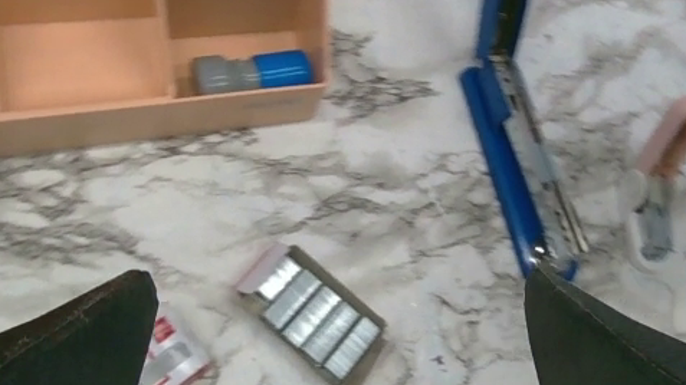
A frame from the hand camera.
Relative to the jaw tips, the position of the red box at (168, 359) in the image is lower.
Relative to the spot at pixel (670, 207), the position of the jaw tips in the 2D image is lower.
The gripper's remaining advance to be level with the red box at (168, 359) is 2 inches.
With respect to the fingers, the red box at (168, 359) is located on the left.
